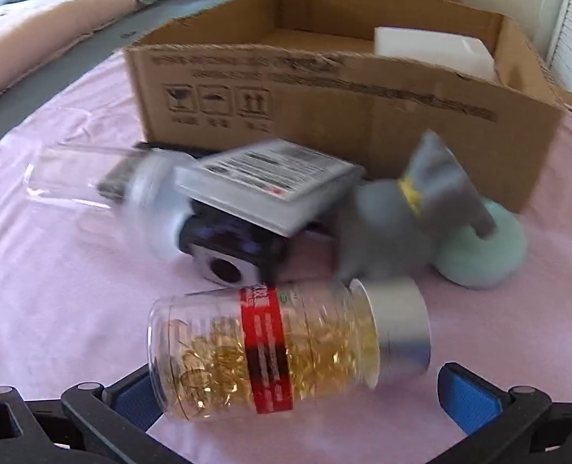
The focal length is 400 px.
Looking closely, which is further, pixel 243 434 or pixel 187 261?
pixel 187 261

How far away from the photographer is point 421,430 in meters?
0.14

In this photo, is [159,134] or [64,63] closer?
[159,134]

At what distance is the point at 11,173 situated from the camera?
270mm

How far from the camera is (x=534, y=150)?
177 mm

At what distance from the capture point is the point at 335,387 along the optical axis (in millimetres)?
124

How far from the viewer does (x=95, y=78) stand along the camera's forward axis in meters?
0.38

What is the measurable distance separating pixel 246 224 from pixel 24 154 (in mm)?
241

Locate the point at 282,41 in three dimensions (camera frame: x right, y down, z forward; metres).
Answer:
(-0.006, -0.196, 0.384)

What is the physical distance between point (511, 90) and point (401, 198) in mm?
81

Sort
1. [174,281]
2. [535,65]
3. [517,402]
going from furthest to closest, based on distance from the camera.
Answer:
[535,65] > [174,281] > [517,402]

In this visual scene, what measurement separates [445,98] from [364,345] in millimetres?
127

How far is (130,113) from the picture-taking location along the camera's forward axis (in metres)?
0.31

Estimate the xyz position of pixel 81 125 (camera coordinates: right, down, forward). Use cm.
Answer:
(-17.5, -9.4, 30.8)

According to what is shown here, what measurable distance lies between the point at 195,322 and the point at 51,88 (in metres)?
0.66

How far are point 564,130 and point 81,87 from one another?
1.551ft

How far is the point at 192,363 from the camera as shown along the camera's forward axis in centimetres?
10.7

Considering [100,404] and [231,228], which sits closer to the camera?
[100,404]

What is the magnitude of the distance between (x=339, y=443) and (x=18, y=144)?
0.35m

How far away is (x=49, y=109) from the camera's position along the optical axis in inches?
13.43

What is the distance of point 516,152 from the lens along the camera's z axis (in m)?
0.18

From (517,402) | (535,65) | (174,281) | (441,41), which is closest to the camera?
(517,402)

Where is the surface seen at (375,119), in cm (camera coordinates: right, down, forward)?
(4.5, -5.9, 20.1)
